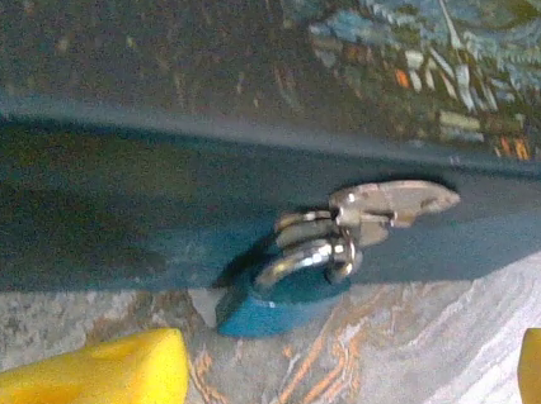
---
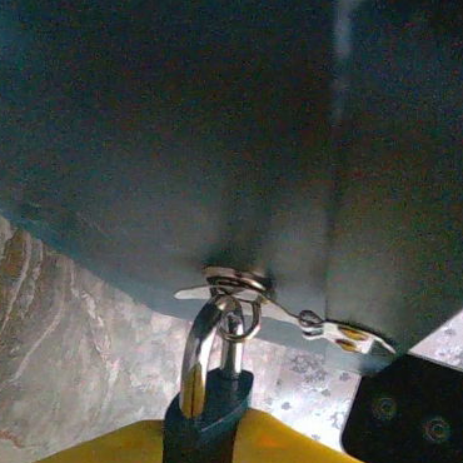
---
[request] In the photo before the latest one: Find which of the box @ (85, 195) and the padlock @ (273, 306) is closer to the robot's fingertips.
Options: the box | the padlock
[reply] the padlock
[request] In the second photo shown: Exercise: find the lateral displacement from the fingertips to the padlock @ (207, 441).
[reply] right by 0.2 cm
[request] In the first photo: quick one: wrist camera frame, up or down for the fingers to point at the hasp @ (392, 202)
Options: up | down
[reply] up
